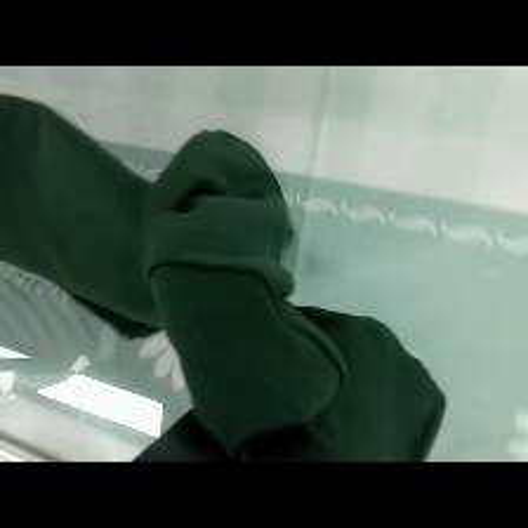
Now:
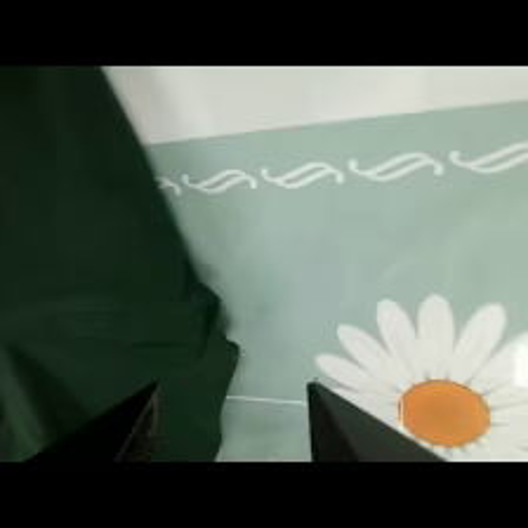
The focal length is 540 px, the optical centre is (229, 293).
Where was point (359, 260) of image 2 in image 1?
out of view
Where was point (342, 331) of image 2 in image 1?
out of view
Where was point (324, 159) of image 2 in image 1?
out of view
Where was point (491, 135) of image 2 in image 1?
out of view
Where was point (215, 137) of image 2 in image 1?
[525, 205]
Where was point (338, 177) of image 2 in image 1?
out of view
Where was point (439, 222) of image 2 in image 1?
out of view
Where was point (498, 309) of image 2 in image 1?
out of view
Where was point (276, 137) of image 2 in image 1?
out of view
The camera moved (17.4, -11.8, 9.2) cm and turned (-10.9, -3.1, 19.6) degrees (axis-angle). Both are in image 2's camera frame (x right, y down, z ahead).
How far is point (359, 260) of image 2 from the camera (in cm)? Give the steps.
Same point in image 1: out of view, so can't triangulate
Depth ≈ 23.4 cm
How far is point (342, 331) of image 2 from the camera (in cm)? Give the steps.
Same point in image 1: out of view, so can't triangulate
Depth ≈ 25.6 cm
